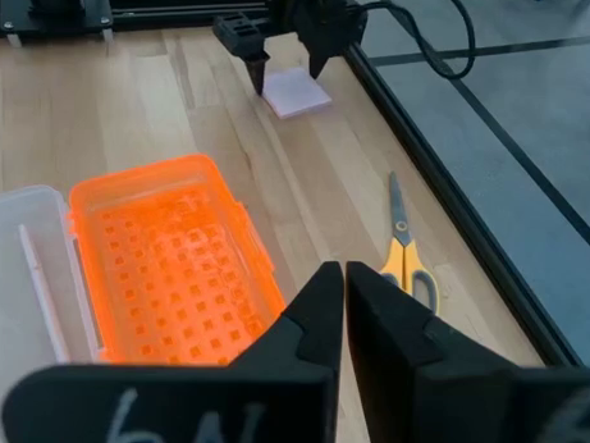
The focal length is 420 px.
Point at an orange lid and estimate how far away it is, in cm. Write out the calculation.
Pixel: (184, 292)
Endpoints: (87, 285), (263, 247)
Apparent span = sqrt((263 - 87)^2 + (285 - 247)^2) = 180 px
True span: about 14.4 cm
Depth = focal length * true span / apparent span = 420 * 14.4 / 180 = 33.6 cm
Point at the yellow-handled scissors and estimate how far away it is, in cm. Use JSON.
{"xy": [403, 272], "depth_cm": 40.9}
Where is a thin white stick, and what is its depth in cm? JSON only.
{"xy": [36, 269], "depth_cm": 34.2}
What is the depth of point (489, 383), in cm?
4.0
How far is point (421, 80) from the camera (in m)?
2.291
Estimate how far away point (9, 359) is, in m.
0.309
